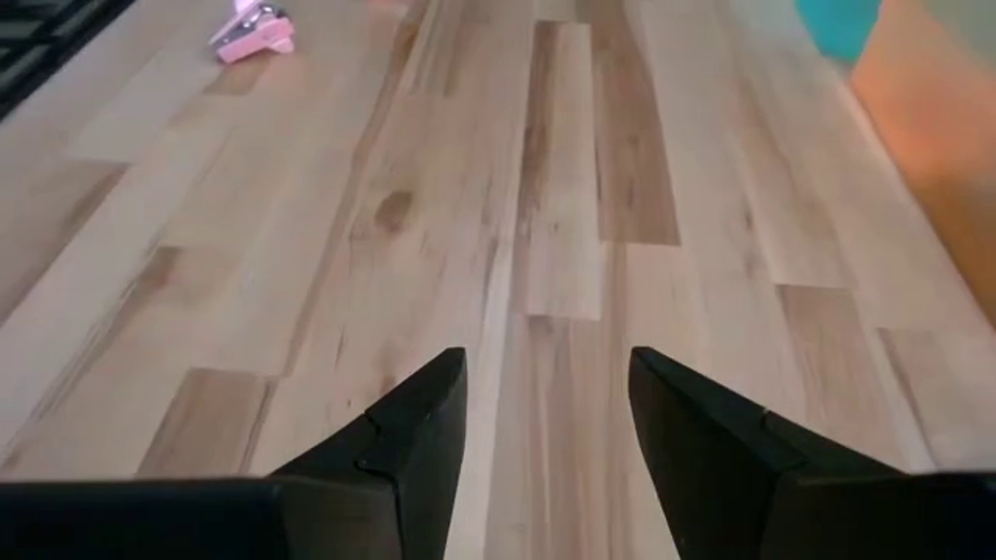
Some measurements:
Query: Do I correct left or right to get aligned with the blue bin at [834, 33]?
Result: Right, that's it.
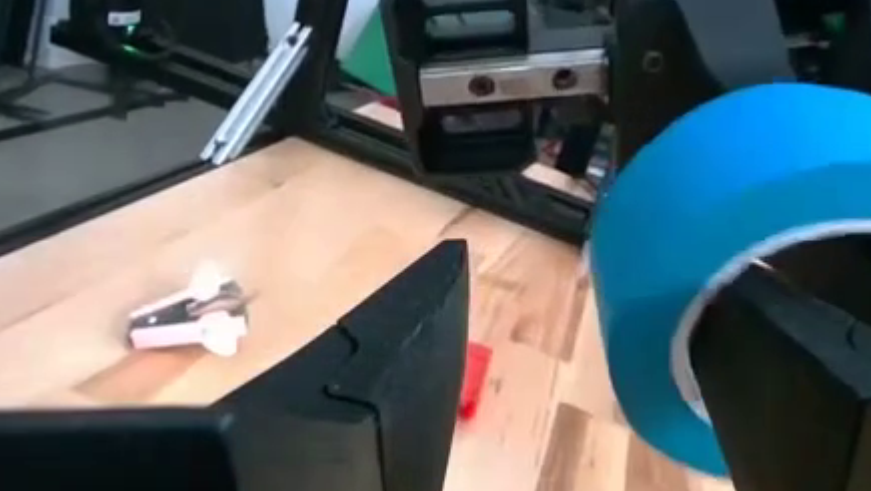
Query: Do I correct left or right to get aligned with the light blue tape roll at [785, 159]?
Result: Right, that's it.
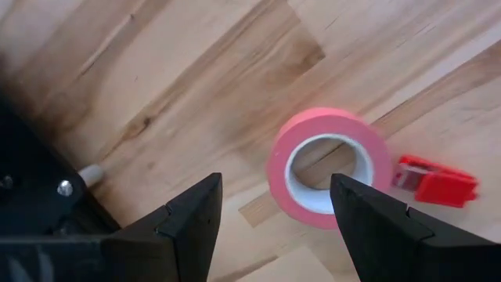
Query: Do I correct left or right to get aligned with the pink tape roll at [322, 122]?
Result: Right, that's it.
